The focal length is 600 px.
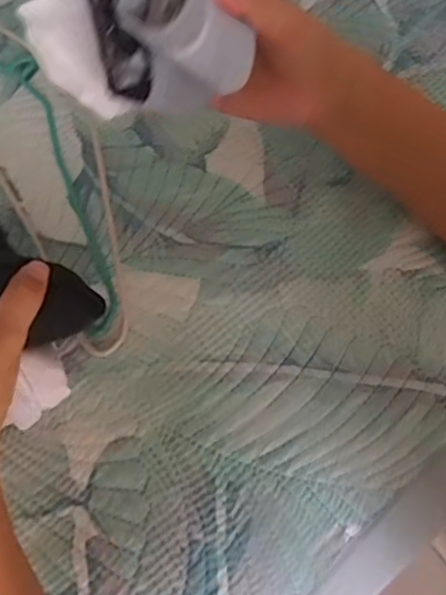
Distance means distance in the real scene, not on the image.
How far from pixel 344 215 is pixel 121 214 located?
15.7 centimetres

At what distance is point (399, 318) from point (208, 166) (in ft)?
0.556

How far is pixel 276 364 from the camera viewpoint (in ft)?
1.282

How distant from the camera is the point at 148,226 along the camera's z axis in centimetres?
41.7

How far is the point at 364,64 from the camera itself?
342 mm

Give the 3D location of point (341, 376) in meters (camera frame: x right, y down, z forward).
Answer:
(0.074, 0.049, 0.391)

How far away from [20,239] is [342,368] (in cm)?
23.6

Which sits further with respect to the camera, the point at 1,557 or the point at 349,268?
the point at 349,268

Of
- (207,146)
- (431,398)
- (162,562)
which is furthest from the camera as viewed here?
(207,146)

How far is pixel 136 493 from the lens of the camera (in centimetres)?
37.0

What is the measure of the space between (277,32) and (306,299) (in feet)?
0.569

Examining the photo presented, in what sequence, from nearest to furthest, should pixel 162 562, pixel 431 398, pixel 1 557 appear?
pixel 1 557 → pixel 162 562 → pixel 431 398

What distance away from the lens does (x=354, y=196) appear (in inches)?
16.70

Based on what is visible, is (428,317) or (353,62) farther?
(428,317)

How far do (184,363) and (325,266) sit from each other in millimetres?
116

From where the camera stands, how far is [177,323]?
39.7 cm

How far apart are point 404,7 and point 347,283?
237mm

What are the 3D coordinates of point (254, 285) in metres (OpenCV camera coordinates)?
(0.021, -0.009, 0.406)

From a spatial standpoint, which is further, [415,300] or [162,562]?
[415,300]

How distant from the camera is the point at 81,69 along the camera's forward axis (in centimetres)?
29.2

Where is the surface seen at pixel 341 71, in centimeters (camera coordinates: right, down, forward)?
(6.7, -12.8, 33.6)

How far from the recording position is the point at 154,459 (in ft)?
1.226

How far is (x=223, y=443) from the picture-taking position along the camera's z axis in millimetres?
375
